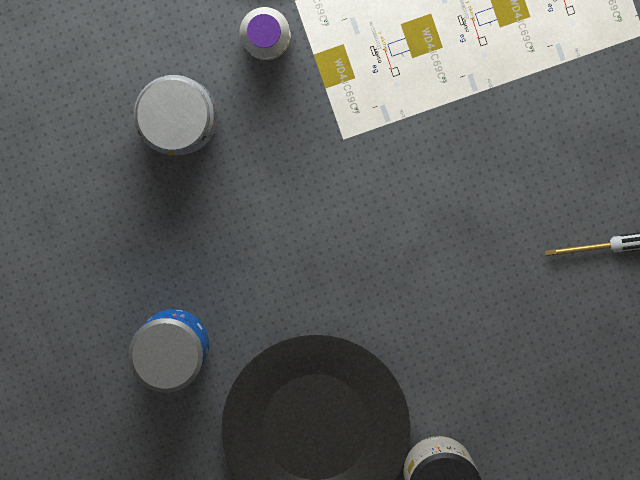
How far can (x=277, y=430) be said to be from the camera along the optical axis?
2.108 metres

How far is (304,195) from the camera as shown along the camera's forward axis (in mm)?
2103

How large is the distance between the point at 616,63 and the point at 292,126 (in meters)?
0.308

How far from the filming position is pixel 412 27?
2096 mm

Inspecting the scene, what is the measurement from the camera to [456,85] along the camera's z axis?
2.098 meters

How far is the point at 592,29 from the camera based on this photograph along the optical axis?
6.877 ft

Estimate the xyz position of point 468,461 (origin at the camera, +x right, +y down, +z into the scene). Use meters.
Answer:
(0.132, 0.196, 1.994)

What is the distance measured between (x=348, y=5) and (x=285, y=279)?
10.32 inches

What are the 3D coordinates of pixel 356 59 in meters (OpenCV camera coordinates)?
(0.034, -0.168, 2.097)

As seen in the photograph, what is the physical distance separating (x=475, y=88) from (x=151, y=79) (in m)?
0.302

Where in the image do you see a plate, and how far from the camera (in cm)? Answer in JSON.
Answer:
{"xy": [315, 414], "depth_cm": 210.7}

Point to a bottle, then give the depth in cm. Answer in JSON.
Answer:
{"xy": [265, 33], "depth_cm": 200.5}

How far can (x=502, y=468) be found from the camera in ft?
6.933

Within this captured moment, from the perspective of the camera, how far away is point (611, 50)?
209.7cm

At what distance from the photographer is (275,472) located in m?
2.106

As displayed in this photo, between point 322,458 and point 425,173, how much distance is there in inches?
11.17
